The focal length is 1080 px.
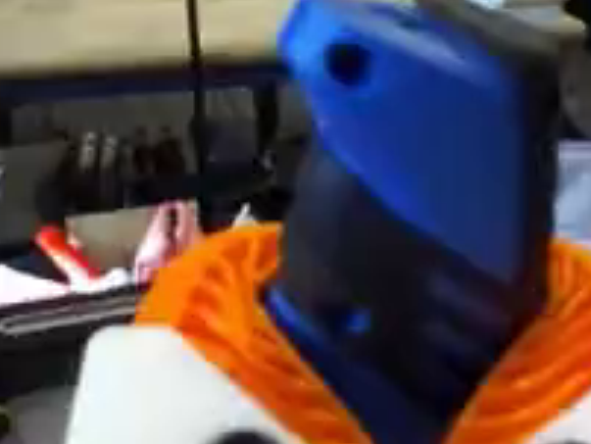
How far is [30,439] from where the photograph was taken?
0.274 m

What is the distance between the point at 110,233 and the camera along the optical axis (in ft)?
3.883

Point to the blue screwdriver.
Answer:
(416, 201)

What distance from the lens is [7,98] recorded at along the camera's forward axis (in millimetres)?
2188

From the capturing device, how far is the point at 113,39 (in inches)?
94.52

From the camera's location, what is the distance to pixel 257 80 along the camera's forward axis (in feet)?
7.707

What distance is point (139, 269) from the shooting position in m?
1.044

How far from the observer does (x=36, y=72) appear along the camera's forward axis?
2209mm
